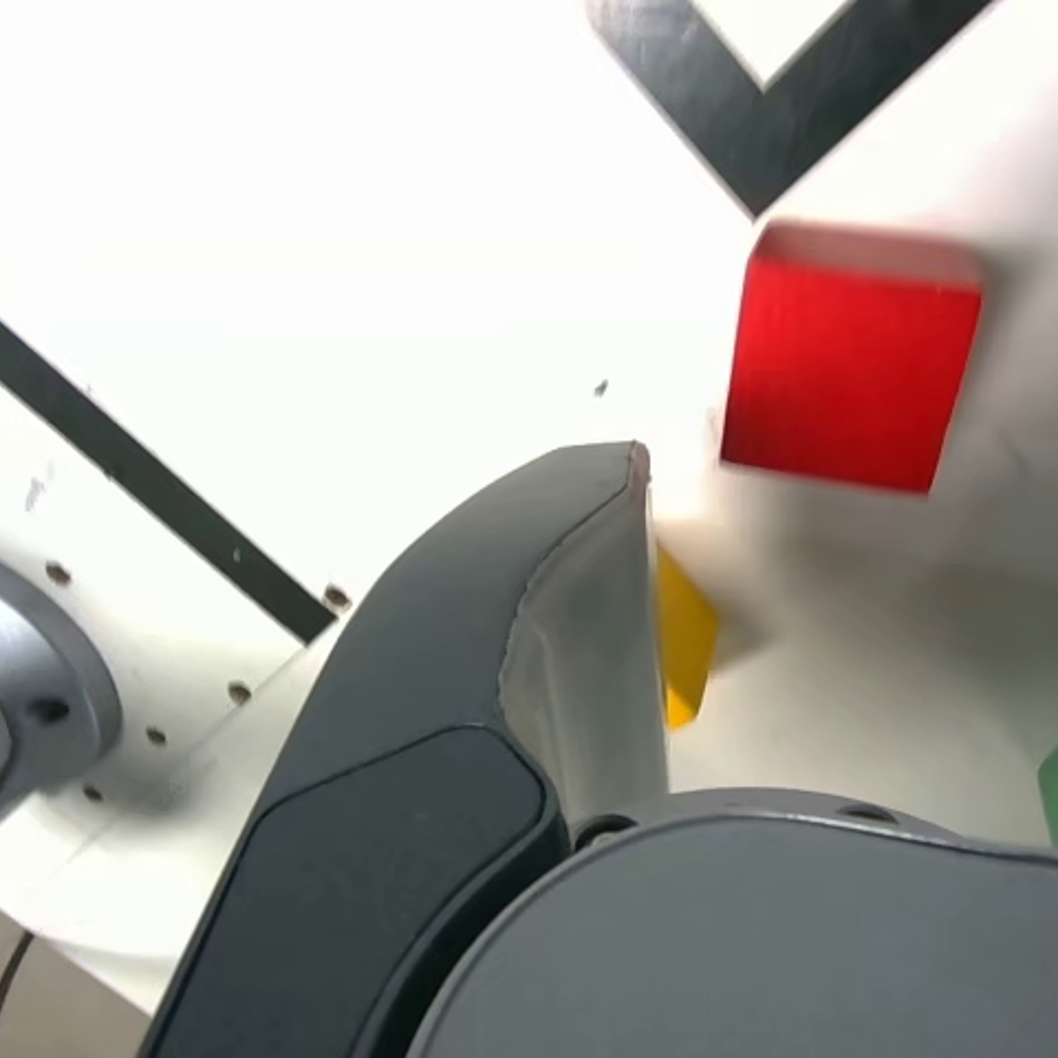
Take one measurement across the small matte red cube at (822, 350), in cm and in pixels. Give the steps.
Physical size ≈ 4.0 cm
Edges: (736, 337), (963, 372)
Apparent size = √((963 − 736)² + (372 − 337)²) = 230 px
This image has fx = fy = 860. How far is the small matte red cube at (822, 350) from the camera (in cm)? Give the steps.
Distance = focal length × physical size ÷ apparent size = 860 × 4.0 ÷ 230 = 15.0 cm
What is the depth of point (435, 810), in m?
0.069
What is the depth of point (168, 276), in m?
0.219
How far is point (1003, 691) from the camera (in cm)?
22.4
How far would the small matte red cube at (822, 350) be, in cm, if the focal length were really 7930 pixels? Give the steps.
Distance = focal length × physical size ÷ apparent size = 7930 × 4.0 ÷ 230 = 137.9 cm
